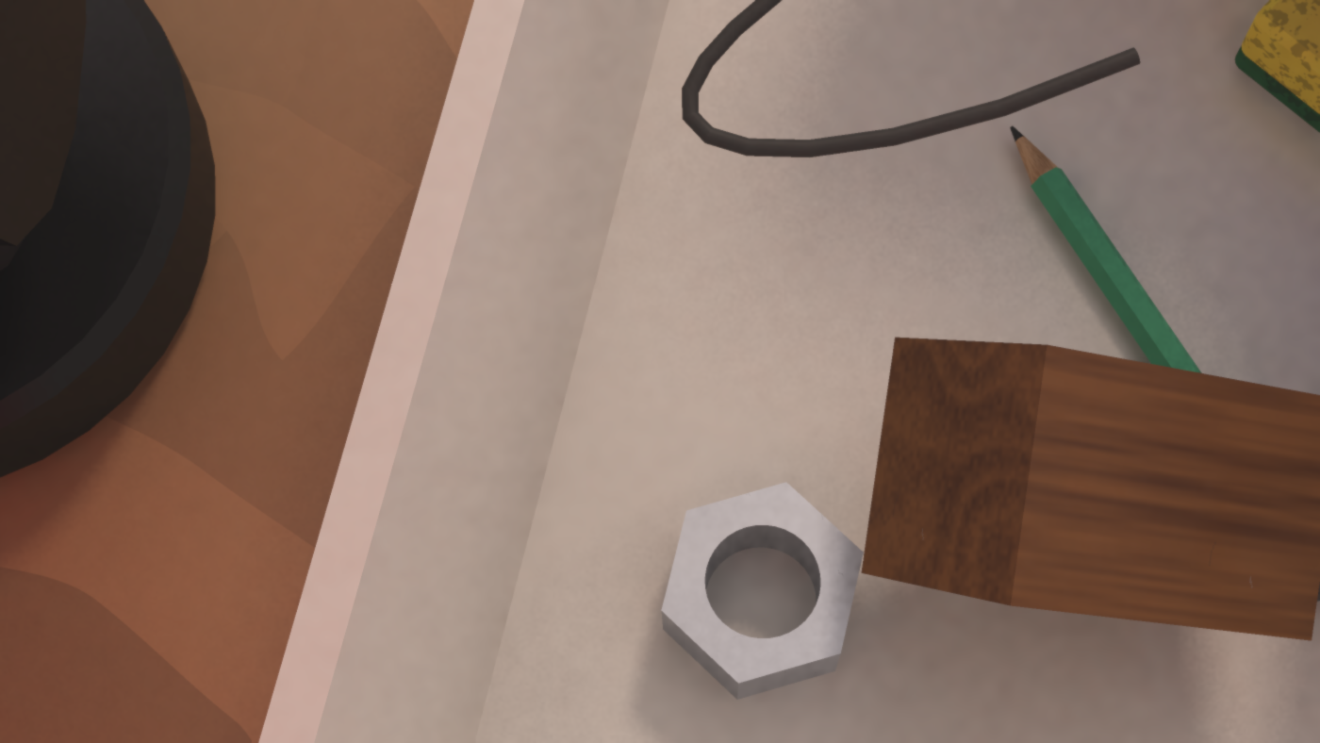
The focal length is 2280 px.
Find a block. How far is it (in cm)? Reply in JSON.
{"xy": [1097, 487], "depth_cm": 42.6}
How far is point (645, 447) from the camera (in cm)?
51.0
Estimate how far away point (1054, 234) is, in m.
0.524
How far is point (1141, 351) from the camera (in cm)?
51.5
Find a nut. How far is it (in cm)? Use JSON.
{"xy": [788, 535], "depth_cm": 48.5}
